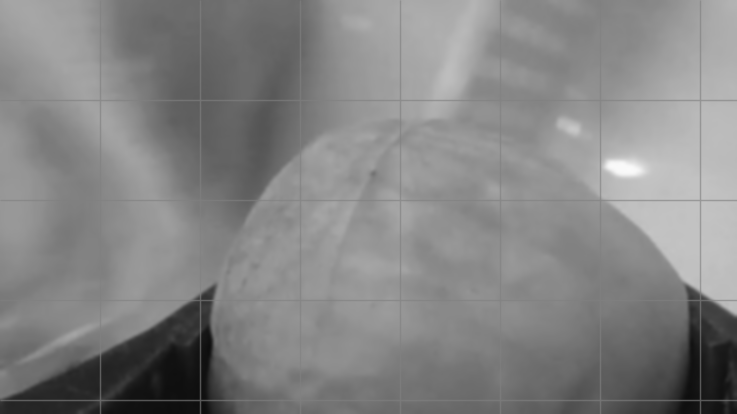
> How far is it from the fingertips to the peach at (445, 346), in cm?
It's 5.7 centimetres.
